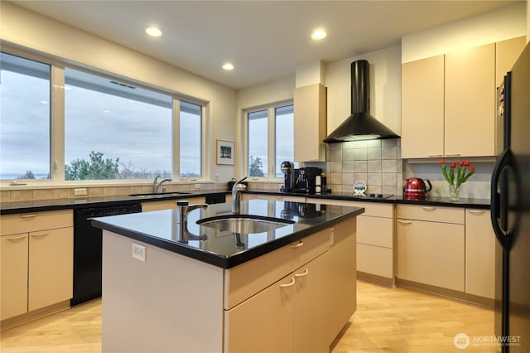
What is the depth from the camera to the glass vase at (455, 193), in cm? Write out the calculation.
Opposite edges: (455, 185), (455, 201)
Physical size across the line of sight: about 15.7 cm
Size in the image = 201 - 185 = 16 px
Focal length: about 260 px
Depth = focal length * physical size / size in the image = 260 * 15.7 / 16 = 255.1 cm
